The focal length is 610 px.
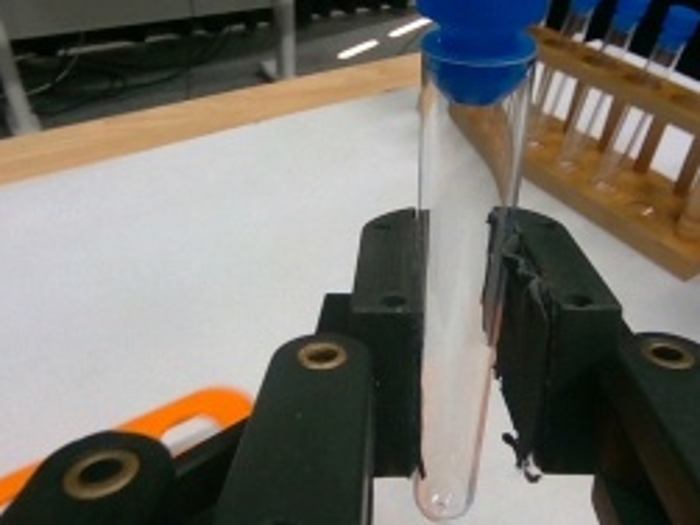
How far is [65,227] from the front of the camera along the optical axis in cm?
34.0

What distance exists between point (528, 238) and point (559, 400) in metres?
0.025

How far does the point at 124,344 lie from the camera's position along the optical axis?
0.278 meters

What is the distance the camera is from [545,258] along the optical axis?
84 millimetres

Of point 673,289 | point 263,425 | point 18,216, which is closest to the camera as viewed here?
point 263,425

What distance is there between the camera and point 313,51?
2197 mm

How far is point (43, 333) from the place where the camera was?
281mm

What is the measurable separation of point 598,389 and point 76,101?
6.460ft

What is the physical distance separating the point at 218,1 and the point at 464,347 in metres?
1.843

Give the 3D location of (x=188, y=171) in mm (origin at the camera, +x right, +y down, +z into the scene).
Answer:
(-100, -57, 387)

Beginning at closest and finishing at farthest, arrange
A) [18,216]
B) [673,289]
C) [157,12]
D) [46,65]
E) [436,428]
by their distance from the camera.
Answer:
[436,428]
[673,289]
[18,216]
[157,12]
[46,65]

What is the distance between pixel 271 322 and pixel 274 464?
9.30 inches

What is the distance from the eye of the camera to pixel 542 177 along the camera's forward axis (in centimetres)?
38.4

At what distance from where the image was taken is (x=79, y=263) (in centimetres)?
31.8

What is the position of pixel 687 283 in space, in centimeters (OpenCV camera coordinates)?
(18.7, 1.2, 32.0)

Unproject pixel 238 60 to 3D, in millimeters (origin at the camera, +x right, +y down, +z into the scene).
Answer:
(-377, -694, 2092)

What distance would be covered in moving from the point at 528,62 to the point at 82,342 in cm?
26.2

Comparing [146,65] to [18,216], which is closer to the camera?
[18,216]

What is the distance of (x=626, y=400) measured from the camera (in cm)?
6.6

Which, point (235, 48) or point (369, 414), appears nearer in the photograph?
point (369, 414)

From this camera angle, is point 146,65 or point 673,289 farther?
point 146,65

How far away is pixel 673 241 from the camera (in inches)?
12.85

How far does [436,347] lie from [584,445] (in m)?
0.024
